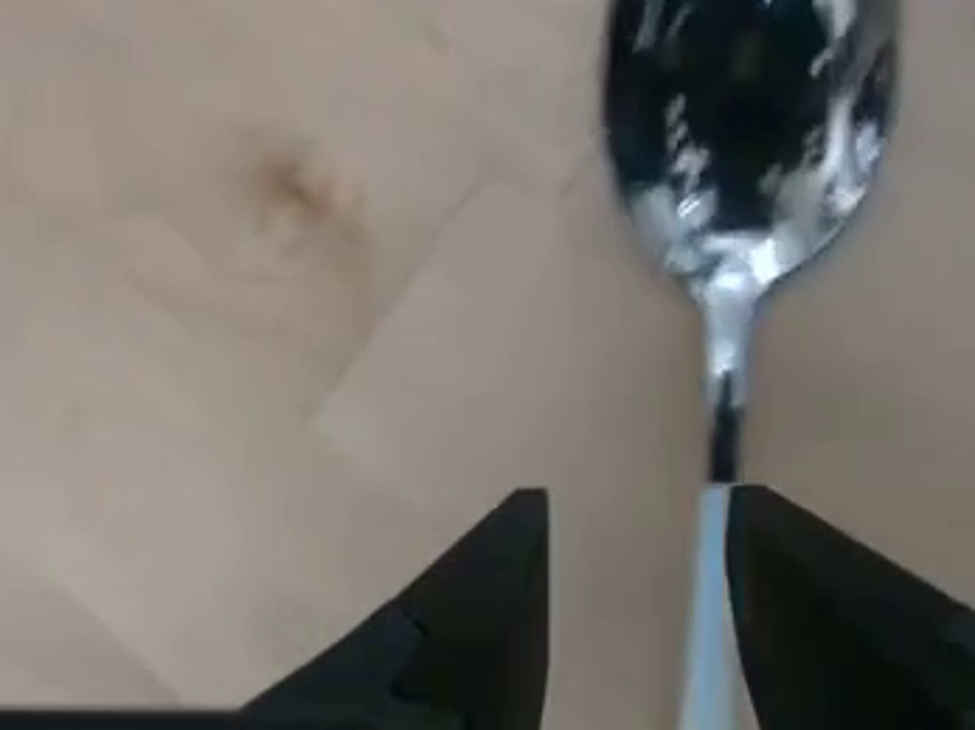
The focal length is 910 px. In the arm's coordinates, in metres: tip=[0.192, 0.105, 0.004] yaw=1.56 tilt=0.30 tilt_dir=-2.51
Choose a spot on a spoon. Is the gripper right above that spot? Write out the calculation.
Spoon: at (751, 43)
Spot straight below the gripper: (640, 505)
Gap right in the picture ≈ 0.012 m
Gap up in the picture ≈ 0.056 m
Picture right, in the arm's axes = (cos(yaw), sin(yaw)) = (cos(1.56), sin(1.56)) = (0.011, 1.000)
Picture up, in the arm's axes = (-sin(yaw), cos(yaw)) = (-1.000, 0.011)
Move = gap right · picture right + gap up · picture up = 0.012 · (0.011, 1.000) + 0.056 · (-1.000, 0.011) = (-0.056, 0.013) m
New position = tip + move = (0.192, 0.105) + (-0.056, 0.013) = (0.136, 0.118) m
Length of the move = √((-0.056)² + 0.013²) = 0.057 m
Lined up (within 0.02 m)? 0.057 ≥ 0.02, so no
